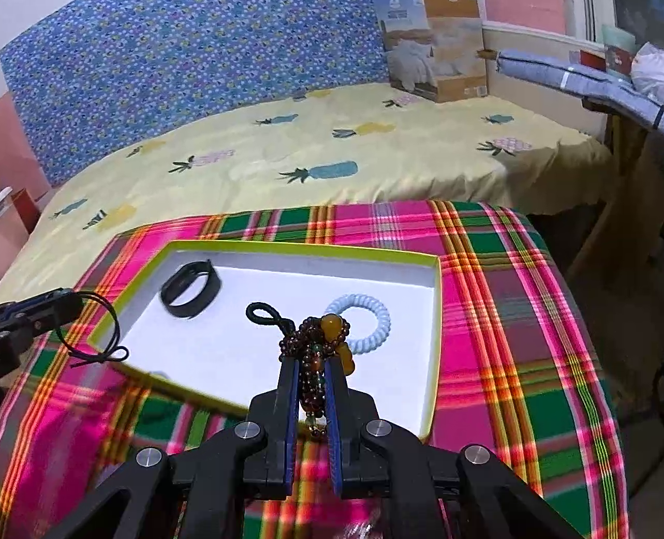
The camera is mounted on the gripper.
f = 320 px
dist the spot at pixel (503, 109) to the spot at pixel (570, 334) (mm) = 1166
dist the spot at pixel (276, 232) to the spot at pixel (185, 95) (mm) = 1173
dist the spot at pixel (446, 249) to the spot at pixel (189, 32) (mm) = 1344
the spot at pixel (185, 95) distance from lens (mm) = 1109
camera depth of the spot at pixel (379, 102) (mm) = 1147
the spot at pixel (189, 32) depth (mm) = 943
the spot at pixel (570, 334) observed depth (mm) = 206
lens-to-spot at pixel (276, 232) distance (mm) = 355
